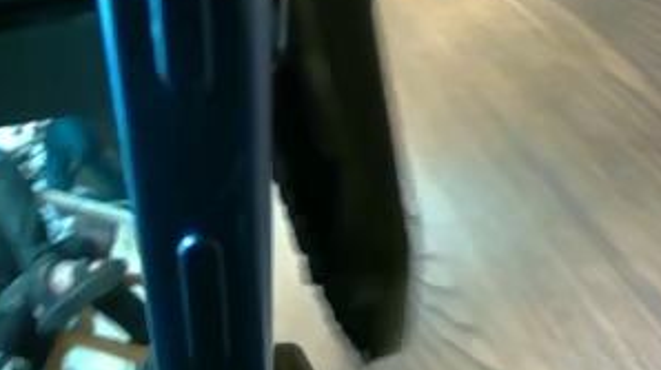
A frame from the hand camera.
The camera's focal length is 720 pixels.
Query: For the spot at (x=646, y=227) and the phone at (x=182, y=52), whose distance to the camera is larger?
Result: the spot at (x=646, y=227)
Query: From the camera's viewpoint, is the spot at (x=642, y=200) closer in than the spot at (x=247, y=258)? (yes/no)
Result: no
Query: How much greater is the camera distance to the spot at (x=404, y=65) than to the spot at (x=484, y=129)?
Result: 10.4 cm
